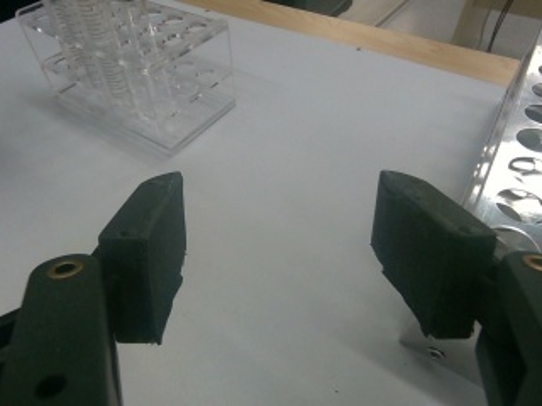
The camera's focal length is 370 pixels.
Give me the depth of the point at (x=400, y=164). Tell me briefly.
Around 27.0 cm.
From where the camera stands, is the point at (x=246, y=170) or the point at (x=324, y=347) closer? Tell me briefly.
That's the point at (x=324, y=347).
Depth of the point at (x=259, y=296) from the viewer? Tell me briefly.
I'd say 20.2 cm.
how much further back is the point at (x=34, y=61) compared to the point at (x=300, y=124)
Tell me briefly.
7.3 cm.
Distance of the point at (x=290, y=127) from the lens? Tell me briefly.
The depth is 29.9 cm.
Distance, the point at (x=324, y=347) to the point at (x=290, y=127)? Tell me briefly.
Roughly 17.6 cm in a straight line.
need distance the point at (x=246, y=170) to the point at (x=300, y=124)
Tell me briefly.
I get 6.7 cm.
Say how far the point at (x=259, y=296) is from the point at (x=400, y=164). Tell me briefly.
Somewhere around 14.4 cm.
